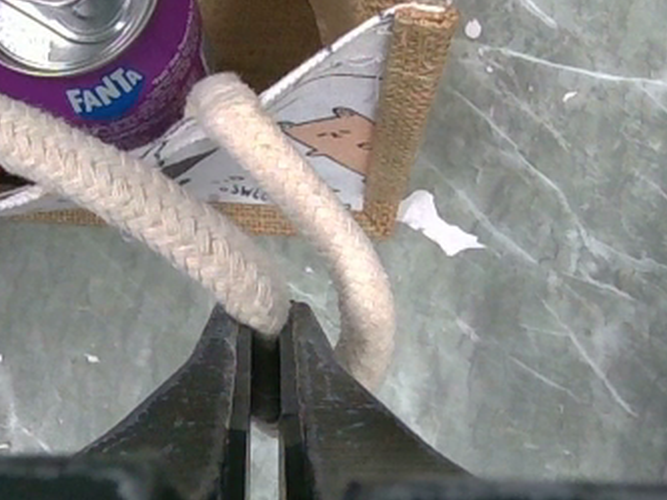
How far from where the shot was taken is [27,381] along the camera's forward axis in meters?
0.291

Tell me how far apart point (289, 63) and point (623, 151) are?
135 mm

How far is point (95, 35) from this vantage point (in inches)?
7.65

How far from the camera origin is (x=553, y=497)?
0.038 m

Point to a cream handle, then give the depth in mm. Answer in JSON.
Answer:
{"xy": [25, 119], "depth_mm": 114}

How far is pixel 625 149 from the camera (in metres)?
0.312

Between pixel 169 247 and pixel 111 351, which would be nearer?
pixel 169 247

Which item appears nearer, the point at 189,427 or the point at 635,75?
the point at 189,427

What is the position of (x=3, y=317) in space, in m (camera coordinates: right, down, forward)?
(-0.127, 0.026, 0.295)

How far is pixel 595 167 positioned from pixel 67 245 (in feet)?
0.682

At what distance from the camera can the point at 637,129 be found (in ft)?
1.028

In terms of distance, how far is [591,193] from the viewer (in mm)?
308

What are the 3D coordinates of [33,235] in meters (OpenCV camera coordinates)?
(-0.118, -0.006, 0.300)

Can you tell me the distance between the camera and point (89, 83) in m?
0.196

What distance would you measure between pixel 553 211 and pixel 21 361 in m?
0.212

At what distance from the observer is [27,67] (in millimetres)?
193

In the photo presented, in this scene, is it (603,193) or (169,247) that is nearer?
(169,247)

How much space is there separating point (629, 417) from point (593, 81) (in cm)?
13.0
